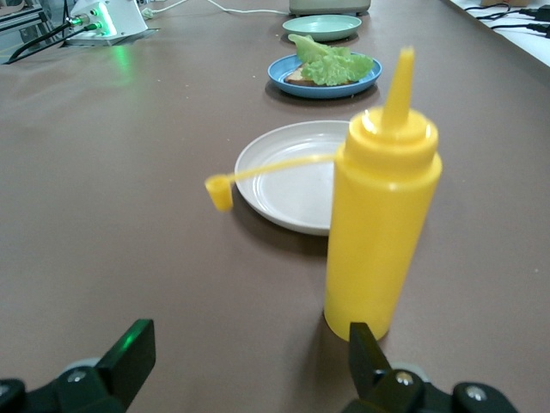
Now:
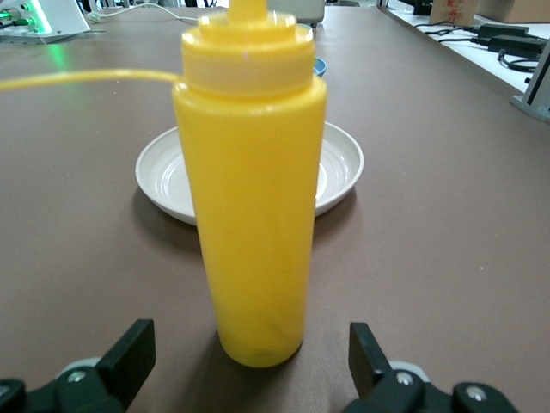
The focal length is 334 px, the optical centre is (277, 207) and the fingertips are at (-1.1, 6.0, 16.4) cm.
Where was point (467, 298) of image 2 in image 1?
[523, 296]
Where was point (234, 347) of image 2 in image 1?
[341, 329]
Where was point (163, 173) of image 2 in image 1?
[258, 180]
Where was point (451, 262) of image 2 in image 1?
[508, 265]
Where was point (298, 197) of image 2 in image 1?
[409, 239]
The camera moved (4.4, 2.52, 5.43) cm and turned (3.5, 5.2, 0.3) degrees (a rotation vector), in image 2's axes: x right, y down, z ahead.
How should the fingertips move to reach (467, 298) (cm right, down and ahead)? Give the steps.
In image 1: (523, 296)
Lens distortion: small, but there's too little parallax to triangulate reliably
Depth by eye ≈ 20.1 cm
Right of the camera ≈ 11.6 cm
Down from the camera ≈ 5.5 cm
Offset = (right, down, depth) - fingertips = (11.6, 5.5, 20.1) - (-1.1, 6.0, 16.4) = (12.7, -0.5, 3.7) cm
Is that point where the fingertips would close? no
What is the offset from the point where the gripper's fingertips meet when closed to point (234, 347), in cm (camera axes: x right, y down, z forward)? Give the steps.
In image 1: (341, 329)
Lens distortion: small
Corrected for the turn = (341, 329) rotated by (-3.5, -5.2, -0.3) degrees = (312, 351)
Shift in x = 312 - 234 = 78 px
Pixels from centre = 312 - 277 = 35 px
Depth = (focal length × move right - pixels from centre × move ahead) / shift = (334 × 4.4 - 35 × 5.43) / 78 = (1469.6 - 190.05) / 78 = 1279.55 / 78 = 16.4 cm
Right of the camera = (x - centre x) × depth / focal length = (234 - 277) × 16.4 / 334 = -2.1 cm
Down from the camera = (y - centre y) × depth / focal length = (347 - 207) × 16.4 / 334 = 6.9 cm
Offset = (right, down, depth) - fingertips = (-2.1, 6.9, 16.4) - (-1.1, 6.0, 16.4) = (-1.0, 0.9, 0.0) cm
Is that point where the fingertips would close? yes
